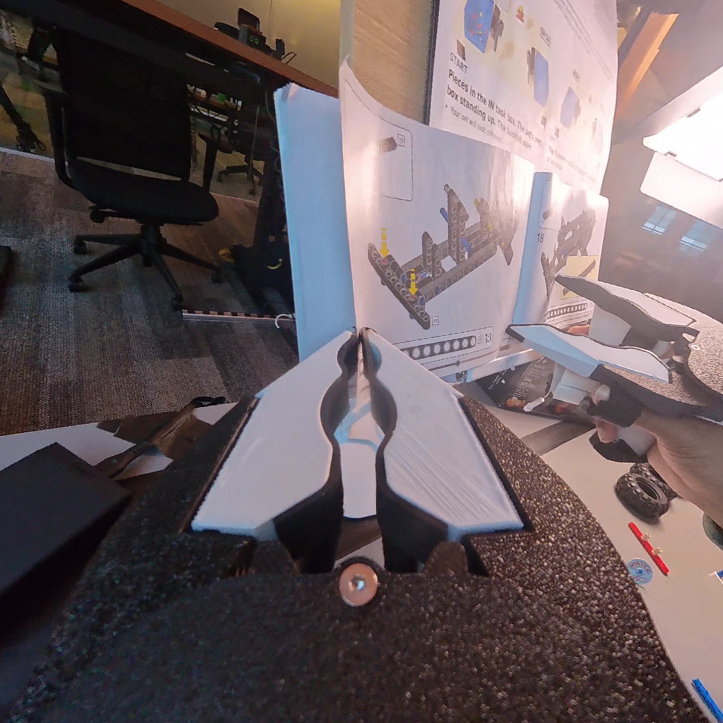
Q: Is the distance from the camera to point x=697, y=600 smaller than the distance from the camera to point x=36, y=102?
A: Yes
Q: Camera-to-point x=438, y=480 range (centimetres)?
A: 7.2 cm
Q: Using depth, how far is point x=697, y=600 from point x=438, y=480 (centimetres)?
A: 47.3 cm
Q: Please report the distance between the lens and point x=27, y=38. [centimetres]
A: 250.3 cm
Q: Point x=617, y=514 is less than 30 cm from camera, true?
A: No
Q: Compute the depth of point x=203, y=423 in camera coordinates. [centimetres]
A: 31.8 cm
